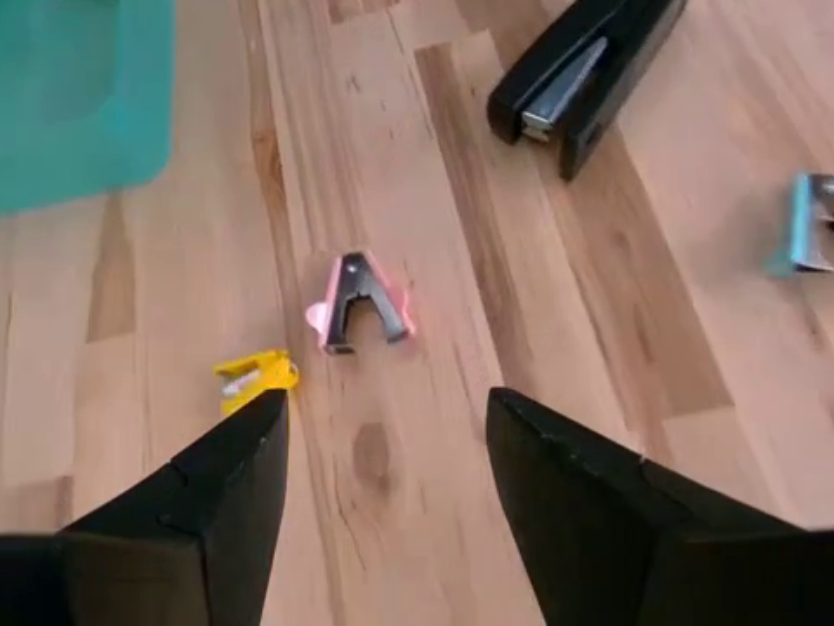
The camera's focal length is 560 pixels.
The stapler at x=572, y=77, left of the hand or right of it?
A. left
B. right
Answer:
B
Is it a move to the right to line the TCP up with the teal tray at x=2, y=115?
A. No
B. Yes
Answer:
A
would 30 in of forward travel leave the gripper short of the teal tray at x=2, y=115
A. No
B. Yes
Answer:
A
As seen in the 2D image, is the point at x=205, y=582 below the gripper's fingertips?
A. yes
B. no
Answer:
A
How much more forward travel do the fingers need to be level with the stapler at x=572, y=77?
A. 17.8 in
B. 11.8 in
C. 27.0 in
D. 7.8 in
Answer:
D
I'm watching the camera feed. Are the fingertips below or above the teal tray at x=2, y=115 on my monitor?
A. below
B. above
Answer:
A
